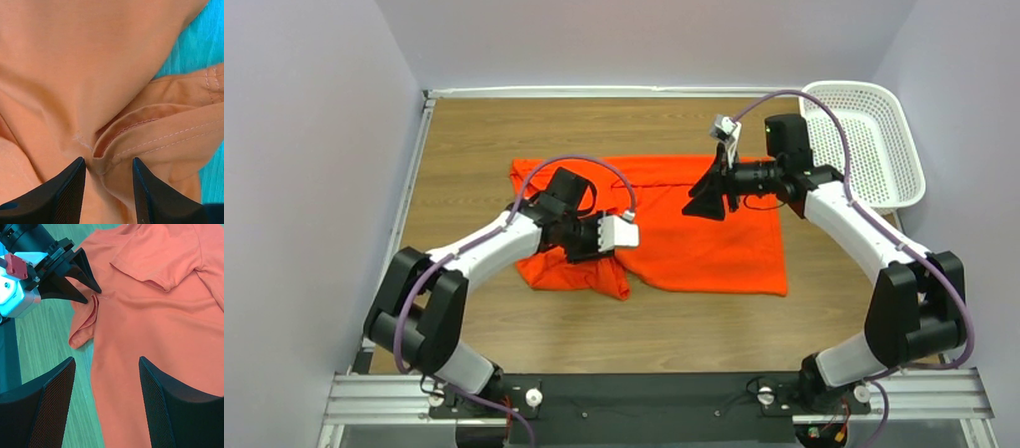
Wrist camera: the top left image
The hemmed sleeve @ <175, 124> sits 4.8 cm from the gripper's fingertips.
